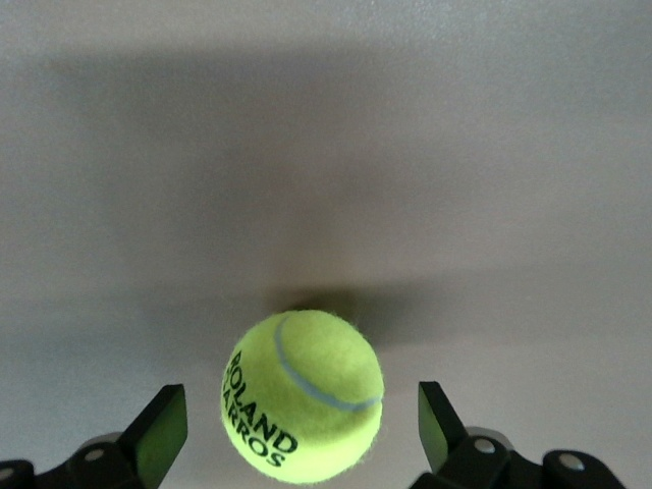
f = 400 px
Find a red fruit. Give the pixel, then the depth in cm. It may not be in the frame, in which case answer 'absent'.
absent
Locate the ball with one point. It may not be in the frame, in which case answer 'absent'.
(302, 395)
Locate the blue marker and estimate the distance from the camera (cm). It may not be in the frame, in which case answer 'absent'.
absent
